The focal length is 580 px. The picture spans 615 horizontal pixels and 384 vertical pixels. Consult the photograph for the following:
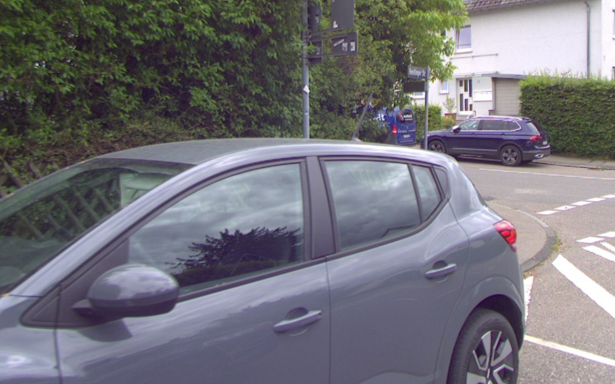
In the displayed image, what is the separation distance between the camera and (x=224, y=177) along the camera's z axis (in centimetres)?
217

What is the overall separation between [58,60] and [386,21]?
635 centimetres

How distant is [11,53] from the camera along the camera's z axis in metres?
4.66

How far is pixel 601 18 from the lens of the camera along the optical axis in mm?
26359

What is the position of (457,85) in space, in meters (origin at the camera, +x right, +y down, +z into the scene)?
(8.46, -5.78, 32.12)

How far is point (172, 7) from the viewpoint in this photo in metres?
5.53

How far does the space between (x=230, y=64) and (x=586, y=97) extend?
19.2 meters

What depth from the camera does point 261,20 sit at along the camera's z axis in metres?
6.34

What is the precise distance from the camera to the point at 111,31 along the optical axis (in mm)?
5085

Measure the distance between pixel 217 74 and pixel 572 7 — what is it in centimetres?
2555

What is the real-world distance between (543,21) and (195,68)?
1048 inches

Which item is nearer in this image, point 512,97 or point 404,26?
point 404,26

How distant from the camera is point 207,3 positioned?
5.59m

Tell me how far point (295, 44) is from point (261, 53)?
74 centimetres

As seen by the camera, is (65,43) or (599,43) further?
(599,43)

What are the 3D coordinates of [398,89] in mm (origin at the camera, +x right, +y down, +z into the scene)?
(1815, -1984, 11412)

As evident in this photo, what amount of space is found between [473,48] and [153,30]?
93.3 feet

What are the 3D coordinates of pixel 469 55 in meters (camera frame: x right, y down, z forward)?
(8.92, -7.24, 31.27)

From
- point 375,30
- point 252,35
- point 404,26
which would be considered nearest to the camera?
point 252,35

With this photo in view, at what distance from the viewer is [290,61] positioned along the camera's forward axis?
285 inches

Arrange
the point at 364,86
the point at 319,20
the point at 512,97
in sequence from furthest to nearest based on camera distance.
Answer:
the point at 512,97 → the point at 364,86 → the point at 319,20

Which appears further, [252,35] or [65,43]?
[252,35]

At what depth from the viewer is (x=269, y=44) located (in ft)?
21.2
